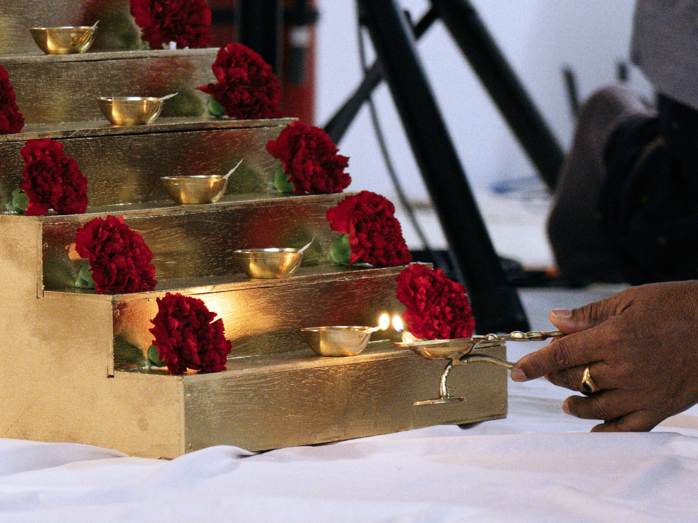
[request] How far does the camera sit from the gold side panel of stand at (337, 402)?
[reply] I'd say 128.8 cm.
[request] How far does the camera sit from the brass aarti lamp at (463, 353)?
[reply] I'd say 127.5 cm.
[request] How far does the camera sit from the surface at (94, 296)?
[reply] I'd say 123.8 cm.
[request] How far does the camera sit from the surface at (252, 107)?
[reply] I'd say 145.4 cm.
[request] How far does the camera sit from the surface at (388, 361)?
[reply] I'd say 131.6 cm.
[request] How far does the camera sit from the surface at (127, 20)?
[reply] I'd say 149.8 cm.
